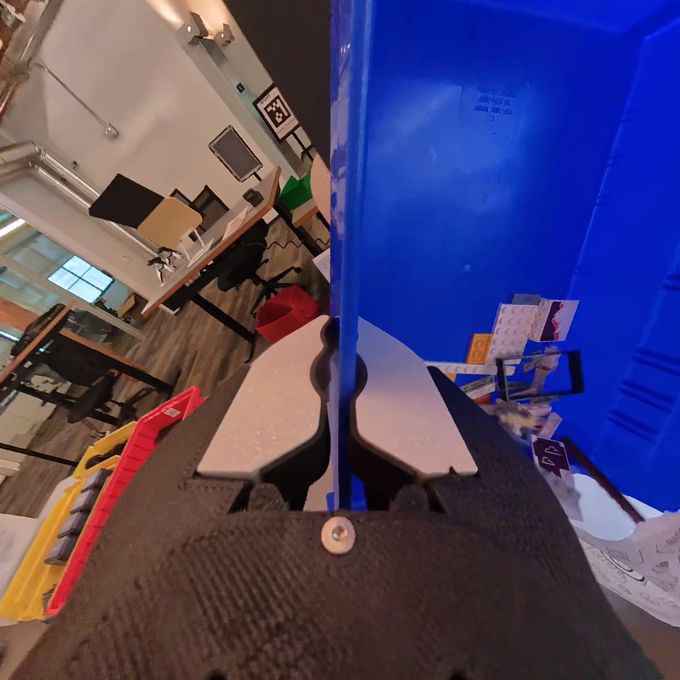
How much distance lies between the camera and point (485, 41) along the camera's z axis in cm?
14.7

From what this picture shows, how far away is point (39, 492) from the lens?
3477mm

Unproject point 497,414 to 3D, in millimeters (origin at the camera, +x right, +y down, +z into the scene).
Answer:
(125, 59, 226)

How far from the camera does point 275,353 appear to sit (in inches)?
3.97

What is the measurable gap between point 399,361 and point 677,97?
215 mm

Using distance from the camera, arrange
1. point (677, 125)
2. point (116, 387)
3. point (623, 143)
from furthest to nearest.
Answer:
1. point (116, 387)
2. point (623, 143)
3. point (677, 125)

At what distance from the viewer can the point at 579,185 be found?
0.18 metres

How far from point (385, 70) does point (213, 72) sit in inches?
199.37

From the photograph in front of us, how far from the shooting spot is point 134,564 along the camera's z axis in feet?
0.16

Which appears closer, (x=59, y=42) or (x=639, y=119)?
(x=639, y=119)

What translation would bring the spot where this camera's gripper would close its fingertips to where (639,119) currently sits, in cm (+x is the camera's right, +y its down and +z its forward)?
(17.4, -11.9, 2.1)

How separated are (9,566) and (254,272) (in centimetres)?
210.4

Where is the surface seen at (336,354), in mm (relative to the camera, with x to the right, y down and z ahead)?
(-1, 6, 111)

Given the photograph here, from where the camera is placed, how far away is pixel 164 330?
489.7 cm

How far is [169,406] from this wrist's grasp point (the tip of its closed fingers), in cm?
80.9

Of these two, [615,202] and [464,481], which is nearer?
[464,481]

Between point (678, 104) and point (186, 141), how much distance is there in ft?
15.91

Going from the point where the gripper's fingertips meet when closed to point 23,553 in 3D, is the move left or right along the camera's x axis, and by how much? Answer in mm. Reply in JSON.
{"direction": "left", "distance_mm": 918}

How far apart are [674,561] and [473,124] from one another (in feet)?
0.90

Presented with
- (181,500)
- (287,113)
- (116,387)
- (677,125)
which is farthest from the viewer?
(116,387)

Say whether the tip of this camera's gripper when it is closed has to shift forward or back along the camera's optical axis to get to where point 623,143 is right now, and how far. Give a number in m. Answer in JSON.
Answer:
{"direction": "forward", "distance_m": 0.029}

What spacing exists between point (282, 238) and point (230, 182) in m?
1.14

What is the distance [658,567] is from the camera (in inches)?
6.69

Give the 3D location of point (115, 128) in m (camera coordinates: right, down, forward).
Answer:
(-2.828, -2.667, 3.595)

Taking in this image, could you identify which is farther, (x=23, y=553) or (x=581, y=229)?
(x=23, y=553)

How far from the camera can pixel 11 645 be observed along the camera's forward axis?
29.50 inches

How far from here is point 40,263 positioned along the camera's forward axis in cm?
442.2
